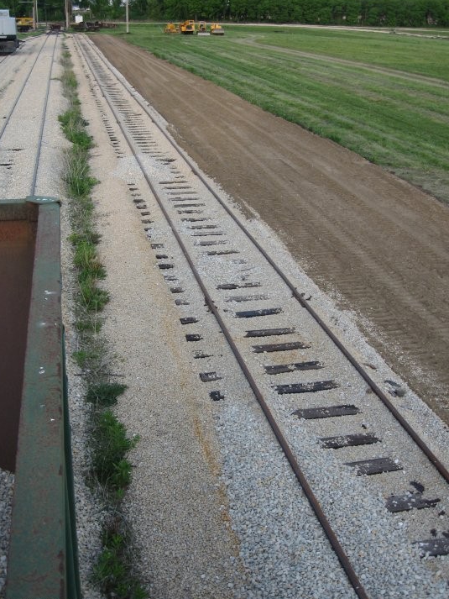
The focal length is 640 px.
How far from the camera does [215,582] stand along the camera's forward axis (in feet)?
17.3

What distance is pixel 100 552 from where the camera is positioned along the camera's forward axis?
5437mm

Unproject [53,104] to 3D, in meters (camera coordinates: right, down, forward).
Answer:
(-7.12, -8.10, 26.56)

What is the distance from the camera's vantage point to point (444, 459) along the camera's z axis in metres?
6.74

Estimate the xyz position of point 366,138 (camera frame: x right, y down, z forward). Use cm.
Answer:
(466, -529, 2110)

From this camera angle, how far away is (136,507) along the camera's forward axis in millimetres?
6007

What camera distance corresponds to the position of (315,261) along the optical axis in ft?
38.1

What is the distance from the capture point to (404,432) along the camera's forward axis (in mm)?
7116

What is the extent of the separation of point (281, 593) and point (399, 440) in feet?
8.03

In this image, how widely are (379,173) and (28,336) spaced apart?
1456cm

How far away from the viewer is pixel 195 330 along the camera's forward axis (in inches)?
359

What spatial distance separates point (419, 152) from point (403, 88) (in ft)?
44.7

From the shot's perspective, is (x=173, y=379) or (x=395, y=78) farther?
(x=395, y=78)

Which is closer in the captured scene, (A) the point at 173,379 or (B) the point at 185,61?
(A) the point at 173,379

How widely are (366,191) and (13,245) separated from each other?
10991mm

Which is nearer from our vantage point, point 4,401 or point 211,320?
point 4,401

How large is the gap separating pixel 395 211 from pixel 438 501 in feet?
30.2

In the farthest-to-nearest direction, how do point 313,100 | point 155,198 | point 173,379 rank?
point 313,100, point 155,198, point 173,379

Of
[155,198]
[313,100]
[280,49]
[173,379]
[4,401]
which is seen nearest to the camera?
[4,401]

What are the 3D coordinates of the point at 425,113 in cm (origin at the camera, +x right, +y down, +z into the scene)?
(798, -735, 2548)

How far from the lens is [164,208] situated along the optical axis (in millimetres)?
13962

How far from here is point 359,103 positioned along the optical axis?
2731 cm

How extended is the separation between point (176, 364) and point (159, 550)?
3025 millimetres
